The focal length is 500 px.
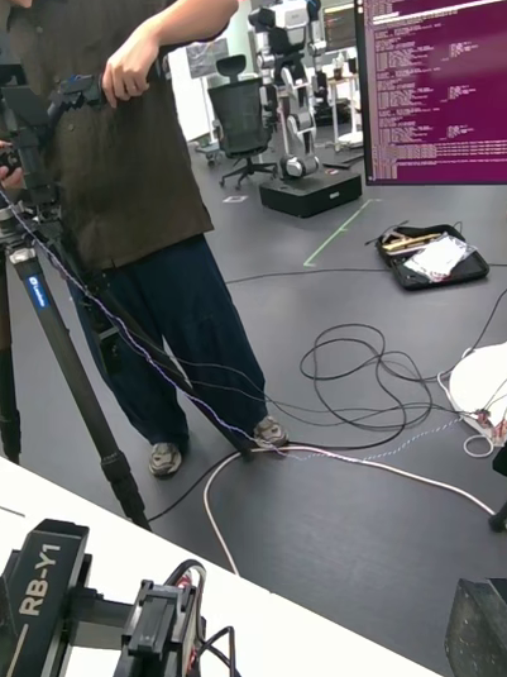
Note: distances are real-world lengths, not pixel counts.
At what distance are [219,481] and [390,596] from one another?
64.3cm

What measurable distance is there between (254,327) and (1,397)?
1372 mm

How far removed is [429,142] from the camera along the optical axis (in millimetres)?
1492

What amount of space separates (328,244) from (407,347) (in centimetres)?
124.6

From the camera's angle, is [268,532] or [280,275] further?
[280,275]

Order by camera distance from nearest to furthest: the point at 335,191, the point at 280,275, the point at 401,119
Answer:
the point at 401,119 → the point at 280,275 → the point at 335,191

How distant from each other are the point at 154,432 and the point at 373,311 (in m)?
1.154

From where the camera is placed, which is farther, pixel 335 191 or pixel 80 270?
pixel 335 191

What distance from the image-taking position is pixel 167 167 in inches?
49.65

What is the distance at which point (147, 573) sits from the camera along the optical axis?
1.903 ft

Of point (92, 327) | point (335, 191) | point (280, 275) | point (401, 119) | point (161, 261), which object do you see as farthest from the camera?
point (335, 191)

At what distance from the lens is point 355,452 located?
5.063 feet

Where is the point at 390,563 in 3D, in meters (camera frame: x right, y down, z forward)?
(0.326, 0.538, 1.179)

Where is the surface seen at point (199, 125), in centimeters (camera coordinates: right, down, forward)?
(-54.1, -211.0, 495.8)

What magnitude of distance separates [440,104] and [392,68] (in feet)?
0.569

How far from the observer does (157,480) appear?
5.505ft

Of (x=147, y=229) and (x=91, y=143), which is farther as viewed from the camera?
(x=147, y=229)

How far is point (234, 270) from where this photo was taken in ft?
9.867

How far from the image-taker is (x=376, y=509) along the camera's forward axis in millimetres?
1332

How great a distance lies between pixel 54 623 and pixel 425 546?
1.191m

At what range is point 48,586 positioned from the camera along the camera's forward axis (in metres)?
0.193

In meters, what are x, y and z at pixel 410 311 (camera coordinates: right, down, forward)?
(0.692, -0.117, 2.226)

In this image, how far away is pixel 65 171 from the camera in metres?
1.176
